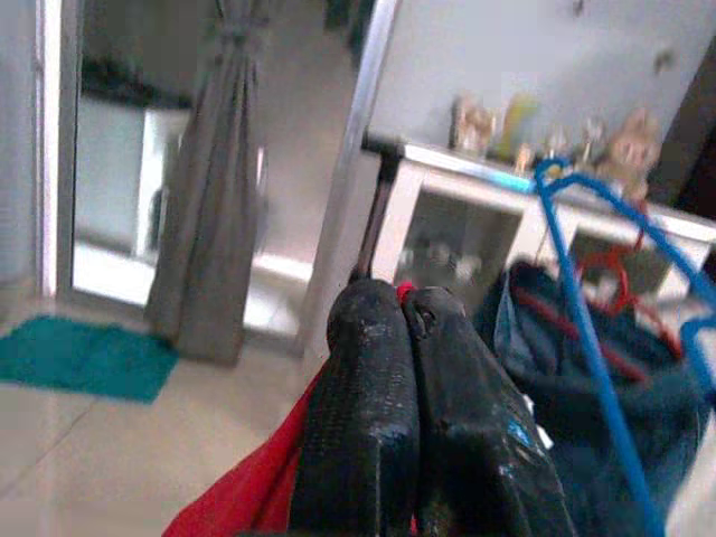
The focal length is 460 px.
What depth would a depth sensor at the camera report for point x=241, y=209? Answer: 1.24 meters.
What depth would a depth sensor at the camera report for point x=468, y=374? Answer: 0.06 meters.
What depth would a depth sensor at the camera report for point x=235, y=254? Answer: 1.28 meters.
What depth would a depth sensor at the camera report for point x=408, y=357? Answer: 0.07 meters.
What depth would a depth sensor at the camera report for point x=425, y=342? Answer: 0.07 meters.
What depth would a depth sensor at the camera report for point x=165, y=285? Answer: 1.31 meters.
